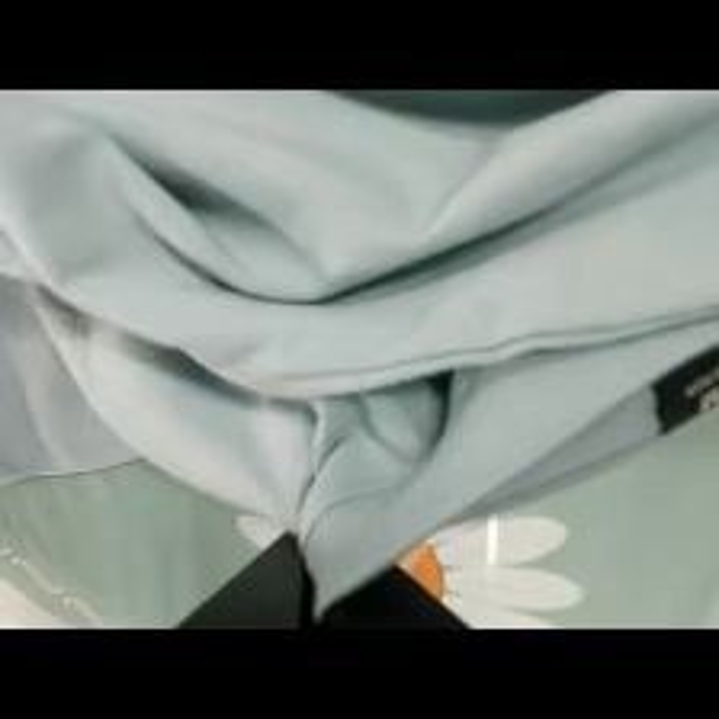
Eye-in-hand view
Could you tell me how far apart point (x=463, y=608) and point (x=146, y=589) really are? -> Roughly 147 millimeters.
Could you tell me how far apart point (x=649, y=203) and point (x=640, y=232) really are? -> Roughly 6 millimeters.
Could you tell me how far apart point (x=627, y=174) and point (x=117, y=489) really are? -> Roughly 219 millimeters.
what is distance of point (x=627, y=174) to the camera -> Close to 164 millimeters.
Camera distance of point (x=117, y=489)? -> Roughly 299 millimeters.
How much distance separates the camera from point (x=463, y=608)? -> Looks like 228 millimeters.
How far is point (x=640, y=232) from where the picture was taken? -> It's roughly 163 millimeters from the lens.
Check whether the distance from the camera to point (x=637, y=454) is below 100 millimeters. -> no
